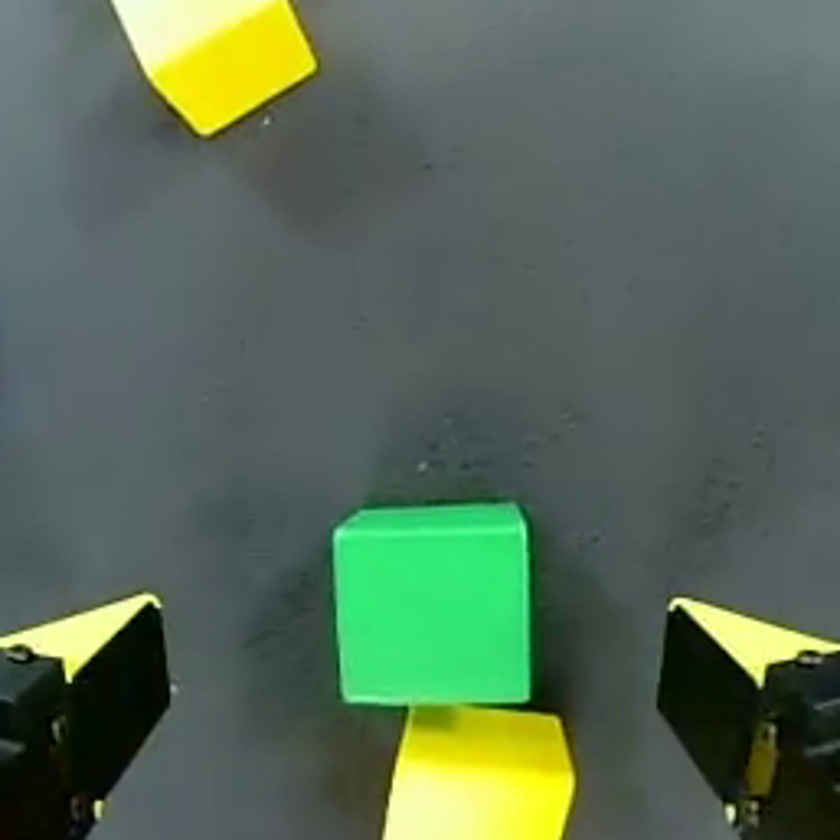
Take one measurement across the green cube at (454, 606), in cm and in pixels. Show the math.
Real span ≈ 3.1 cm
Endpoints: (335, 606), (531, 606)
Apparent span = 531 − 335 = 196 px
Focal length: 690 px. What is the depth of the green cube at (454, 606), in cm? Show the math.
Distance = focal length × real span / apparent span = 690 × 3.1 / 196 = 10.9 cm
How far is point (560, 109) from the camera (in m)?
0.14
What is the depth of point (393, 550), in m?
0.10
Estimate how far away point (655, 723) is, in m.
0.12
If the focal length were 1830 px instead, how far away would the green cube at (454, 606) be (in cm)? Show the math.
Distance = focal length × real span / apparent span = 1830 × 3.1 / 196 = 28.9 cm
